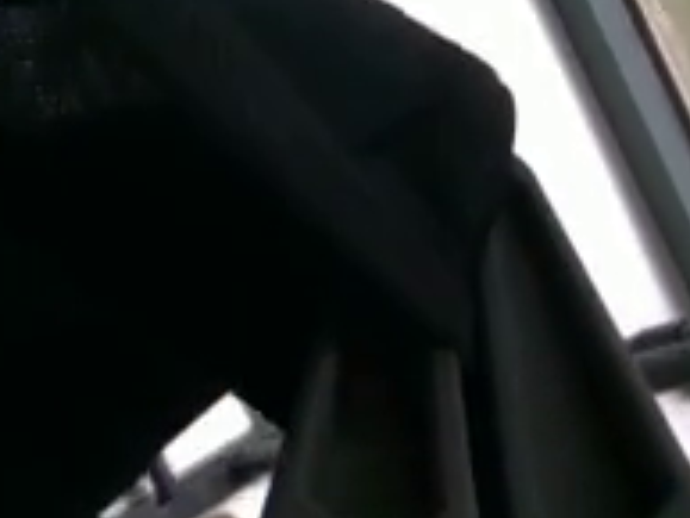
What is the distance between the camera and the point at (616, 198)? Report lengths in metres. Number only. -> 1.412
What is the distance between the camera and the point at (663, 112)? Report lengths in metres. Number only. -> 1.412
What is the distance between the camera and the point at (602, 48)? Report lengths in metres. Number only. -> 1.406
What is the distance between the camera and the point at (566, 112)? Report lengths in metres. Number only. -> 1.410
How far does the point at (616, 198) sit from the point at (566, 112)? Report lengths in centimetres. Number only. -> 12.1
